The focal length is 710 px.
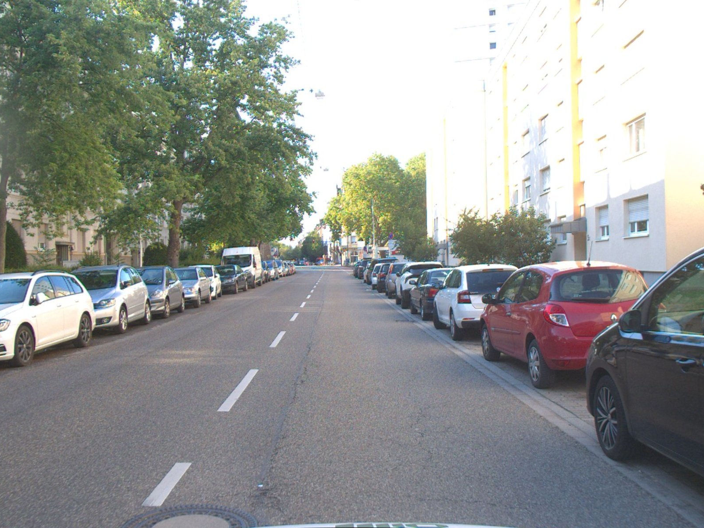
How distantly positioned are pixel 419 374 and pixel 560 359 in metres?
2.43

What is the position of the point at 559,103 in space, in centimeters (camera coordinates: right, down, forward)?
(1067, -784, 3640)

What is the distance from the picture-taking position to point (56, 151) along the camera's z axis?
67.7 ft

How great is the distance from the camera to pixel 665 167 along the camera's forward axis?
22.9 meters

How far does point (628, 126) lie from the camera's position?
26.8m

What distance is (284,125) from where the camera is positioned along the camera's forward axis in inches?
1845

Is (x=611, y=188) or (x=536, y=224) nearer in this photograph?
(x=611, y=188)

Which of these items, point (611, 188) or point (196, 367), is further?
point (611, 188)

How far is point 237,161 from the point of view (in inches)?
1878

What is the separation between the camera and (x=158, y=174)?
4042 centimetres

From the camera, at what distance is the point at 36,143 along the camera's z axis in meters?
21.1

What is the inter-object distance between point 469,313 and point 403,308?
11.1m

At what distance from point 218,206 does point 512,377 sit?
5526cm

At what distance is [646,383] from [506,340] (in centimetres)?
526

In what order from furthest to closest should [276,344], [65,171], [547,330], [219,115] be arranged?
[219,115]
[65,171]
[276,344]
[547,330]

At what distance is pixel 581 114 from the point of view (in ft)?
109

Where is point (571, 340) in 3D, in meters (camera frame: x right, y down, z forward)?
(2.60, 0.86, 8.39)

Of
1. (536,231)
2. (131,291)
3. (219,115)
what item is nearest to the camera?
(131,291)

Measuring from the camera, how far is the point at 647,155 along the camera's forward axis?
24420 millimetres

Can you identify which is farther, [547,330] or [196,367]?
[196,367]

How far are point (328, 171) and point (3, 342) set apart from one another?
51.0 metres

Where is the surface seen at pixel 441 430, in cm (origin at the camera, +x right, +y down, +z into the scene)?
(86, 153, 683)

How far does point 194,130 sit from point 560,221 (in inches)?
848
